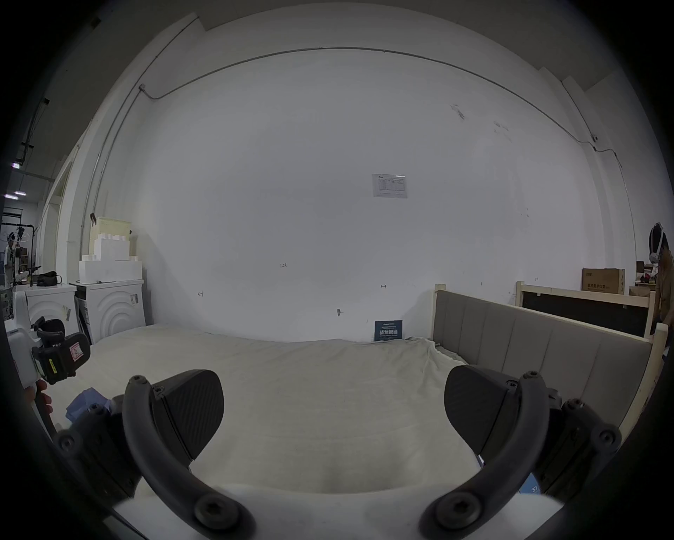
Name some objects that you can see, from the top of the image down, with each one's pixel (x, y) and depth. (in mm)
1. white paper sign: [384, 185]; 1181 mm
2. dark blue box: [388, 330]; 1191 mm

